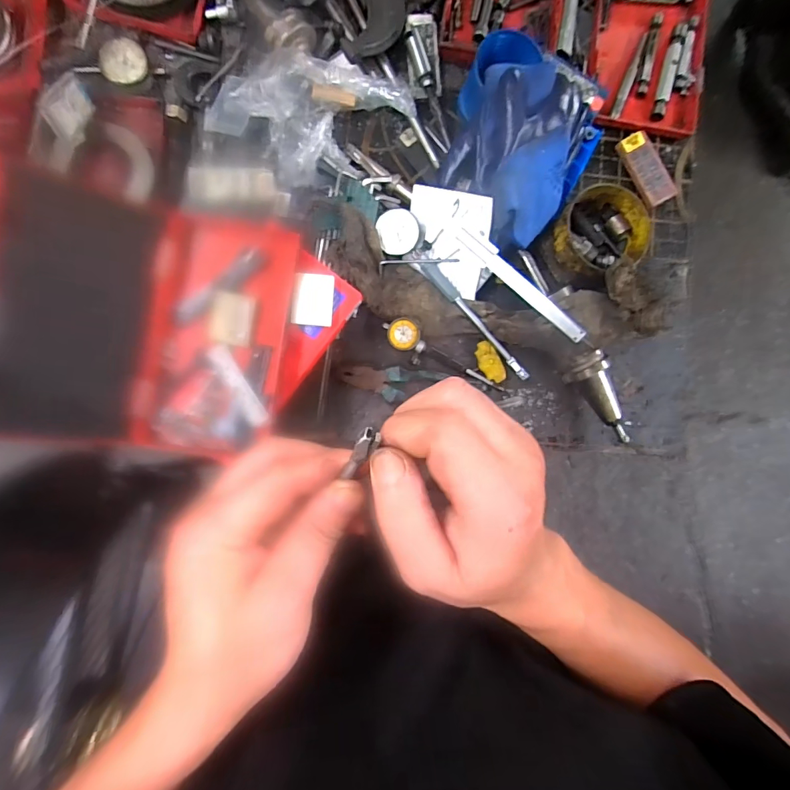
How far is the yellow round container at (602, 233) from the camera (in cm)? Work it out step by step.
Edges: (552, 230), (652, 230)
True size ~ 12.9 cm
Apparent size = 652 - 552 = 100 px
Focal length ~ 430 px
Distance from the camera = focal length * true size / apparent size = 430 * 12.9 / 100 = 55.5 cm
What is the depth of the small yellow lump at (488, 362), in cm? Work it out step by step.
Edges: (478, 342), (501, 383)
True size ~ 6.2 cm
Apparent size = sqrt((501 - 478)**2 + (383 - 342)**2) = 47 px
Distance from the camera = focal length * true size / apparent size = 430 * 6.2 / 47 = 56.7 cm
